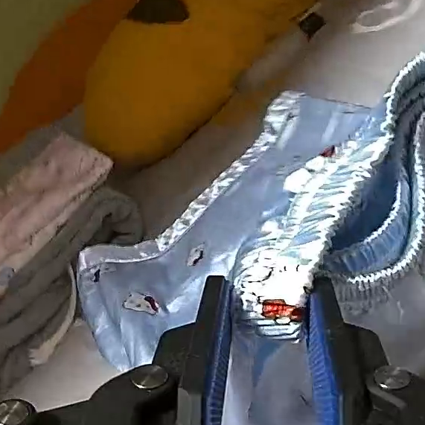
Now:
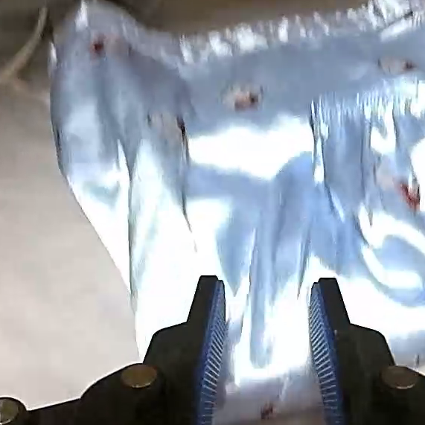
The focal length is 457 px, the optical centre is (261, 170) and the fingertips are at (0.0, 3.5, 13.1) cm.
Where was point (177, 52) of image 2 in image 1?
[154, 248]
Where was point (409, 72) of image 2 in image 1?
[297, 161]
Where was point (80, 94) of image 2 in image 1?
[96, 310]
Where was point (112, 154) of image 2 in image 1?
[118, 335]
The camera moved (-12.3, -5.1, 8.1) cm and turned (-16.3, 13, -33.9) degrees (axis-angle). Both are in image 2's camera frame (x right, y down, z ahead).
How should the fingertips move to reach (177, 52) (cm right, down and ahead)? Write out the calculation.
In image 1: (154, 248)
Lens distortion: small
Corrected for the turn = (154, 248) rotated by (16.3, -13, 33.9) degrees = (51, 12)
Shift in x = 51 - 177 = -126 px
Pixels from centre = 51 - 261 = -210 px
Depth = (focal length × move right - pixels from centre × move ahead) / shift = (457 × (-12.3) - (-210) × 8.1) / (-126) = (-5621.1 - (-1701)) / (-126) = -3920.1 / (-126) = 31.1 cm
Right of the camera ≈ -5.9 cm
Down from the camera ≈ -8.3 cm
Offset = (right, down, depth) - fingertips = (-5.9, -8.3, 31.1) - (0.0, 3.5, 13.1) = (-5.9, -11.8, 18.0) cm
Between the fingers? no
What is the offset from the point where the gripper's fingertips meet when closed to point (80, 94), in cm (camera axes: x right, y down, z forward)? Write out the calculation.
In image 1: (96, 310)
Lens distortion: too large to triangulate
Depth ≈ 22.0 cm
Right of the camera ≈ -9.3 cm
Down from the camera ≈ -3.9 cm
Offset = (right, down, depth) - fingertips = (-9.3, -3.9, 22.0) - (0.0, 3.5, 13.1) = (-9.3, -7.4, 8.9) cm
Between the fingers? no
